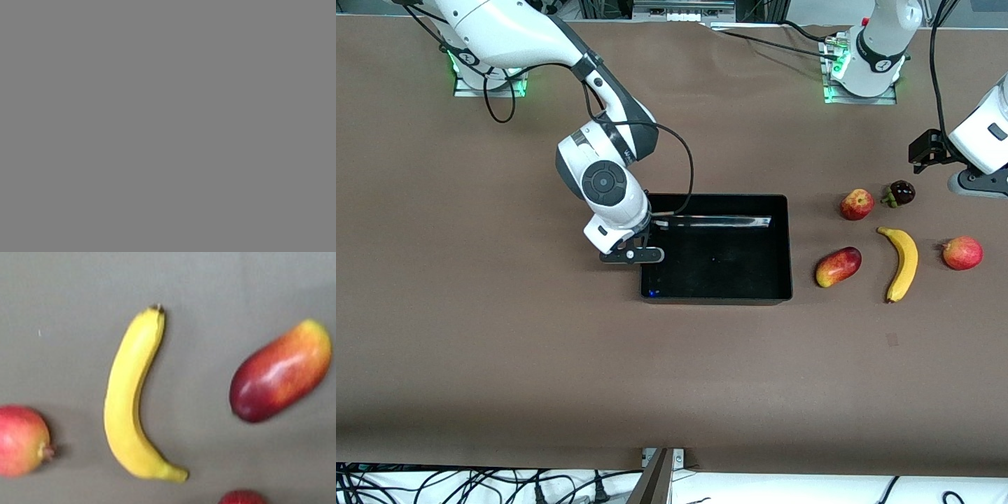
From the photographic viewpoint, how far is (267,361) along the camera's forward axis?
48.8cm

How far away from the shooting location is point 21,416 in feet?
1.81

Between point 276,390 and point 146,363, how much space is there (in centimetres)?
14.2

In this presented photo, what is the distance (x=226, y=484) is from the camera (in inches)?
22.21

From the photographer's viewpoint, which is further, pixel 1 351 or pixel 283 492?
pixel 1 351

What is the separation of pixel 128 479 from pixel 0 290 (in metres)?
0.25

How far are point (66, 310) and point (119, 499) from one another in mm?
221

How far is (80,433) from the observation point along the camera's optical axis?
23.18 inches

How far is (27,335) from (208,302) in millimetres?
204

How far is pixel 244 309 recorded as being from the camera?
21.22 inches

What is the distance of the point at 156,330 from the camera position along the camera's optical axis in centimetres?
53.2

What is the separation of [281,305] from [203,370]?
0.11 m

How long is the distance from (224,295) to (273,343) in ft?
0.26

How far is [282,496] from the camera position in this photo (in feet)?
1.82

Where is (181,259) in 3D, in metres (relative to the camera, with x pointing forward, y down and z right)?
(0.546, -0.121, 0.016)

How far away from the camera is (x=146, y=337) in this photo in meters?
0.53

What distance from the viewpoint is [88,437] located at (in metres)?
0.59

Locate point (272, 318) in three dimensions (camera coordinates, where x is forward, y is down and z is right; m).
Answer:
(0.535, -0.062, 0.110)

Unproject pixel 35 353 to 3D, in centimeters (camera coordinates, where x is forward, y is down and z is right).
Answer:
(58.7, -2.5, -14.6)
